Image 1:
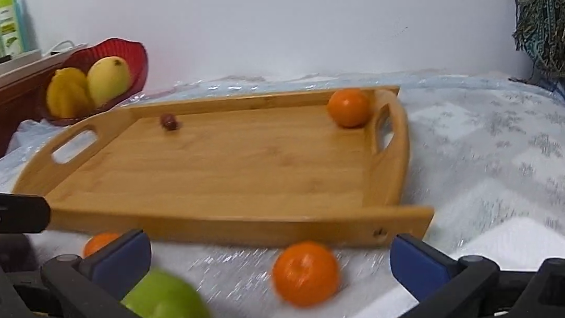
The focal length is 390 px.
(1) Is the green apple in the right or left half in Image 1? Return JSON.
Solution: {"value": "left"}
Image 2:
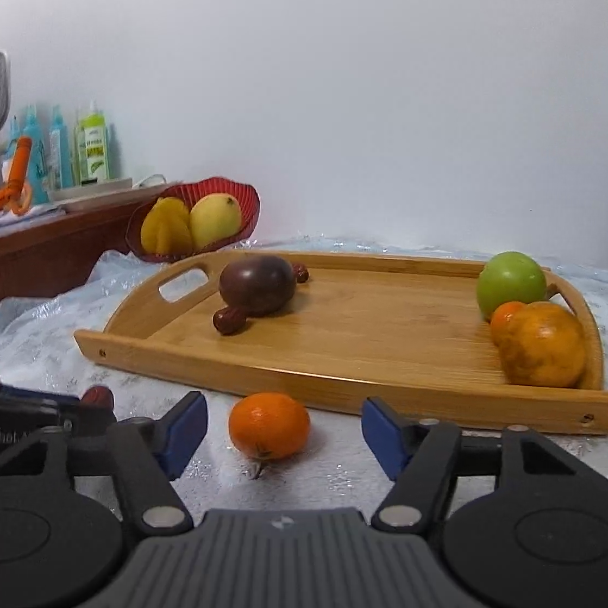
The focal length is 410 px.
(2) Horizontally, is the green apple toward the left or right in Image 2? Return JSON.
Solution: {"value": "right"}
